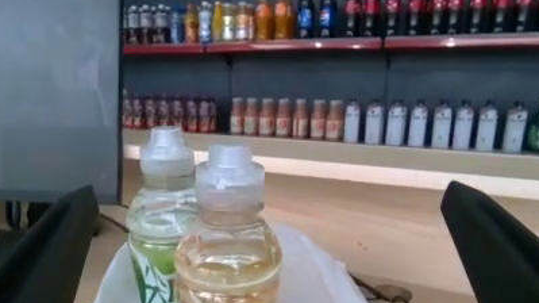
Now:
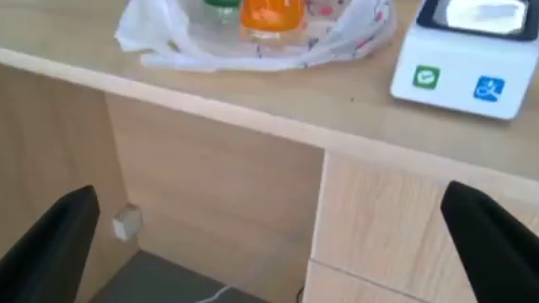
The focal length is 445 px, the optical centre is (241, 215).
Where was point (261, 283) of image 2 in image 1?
out of view
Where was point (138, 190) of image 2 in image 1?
out of view
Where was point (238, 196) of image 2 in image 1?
out of view
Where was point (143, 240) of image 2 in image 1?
out of view
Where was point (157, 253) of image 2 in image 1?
out of view
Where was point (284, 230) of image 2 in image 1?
out of view
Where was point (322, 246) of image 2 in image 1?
out of view
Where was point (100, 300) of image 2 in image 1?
out of view
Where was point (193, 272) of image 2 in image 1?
out of view
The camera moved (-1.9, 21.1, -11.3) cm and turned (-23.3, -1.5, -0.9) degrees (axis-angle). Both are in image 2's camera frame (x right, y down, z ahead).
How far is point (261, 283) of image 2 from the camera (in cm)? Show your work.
In image 1: out of view, so can't triangulate
Estimated depth ≈ 137.9 cm
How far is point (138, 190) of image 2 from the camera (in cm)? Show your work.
In image 1: out of view, so can't triangulate
Estimated depth ≈ 139.5 cm
